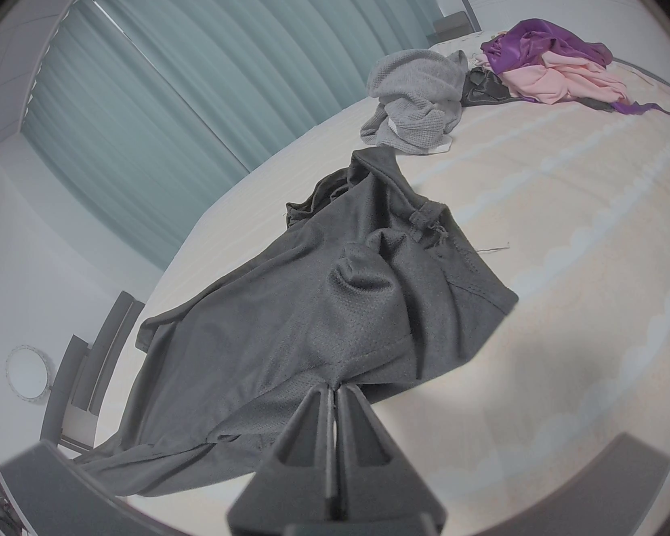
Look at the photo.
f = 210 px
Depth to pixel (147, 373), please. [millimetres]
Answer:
247
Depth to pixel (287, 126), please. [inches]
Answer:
47.7
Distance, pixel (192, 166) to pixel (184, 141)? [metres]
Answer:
0.198
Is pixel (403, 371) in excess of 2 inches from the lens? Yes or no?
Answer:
yes
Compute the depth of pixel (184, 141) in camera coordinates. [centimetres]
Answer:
115.6
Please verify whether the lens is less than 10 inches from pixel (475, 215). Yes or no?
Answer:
yes
